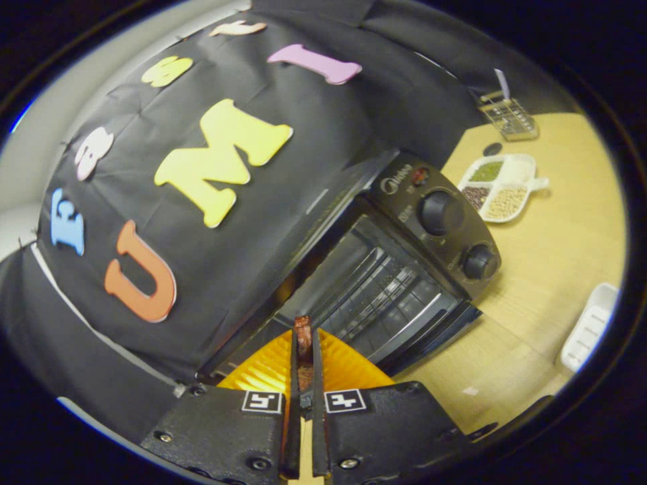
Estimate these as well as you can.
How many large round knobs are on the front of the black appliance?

There are two large round knobs.

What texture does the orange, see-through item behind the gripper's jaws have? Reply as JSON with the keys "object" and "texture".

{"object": "orange see-through item", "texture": "ribbed"}

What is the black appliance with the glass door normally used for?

It is a toaster oven, normally used for baking, toasting or heating food.

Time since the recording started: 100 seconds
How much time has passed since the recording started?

100 seconds

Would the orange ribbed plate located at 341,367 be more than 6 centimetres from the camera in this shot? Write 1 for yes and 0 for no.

1

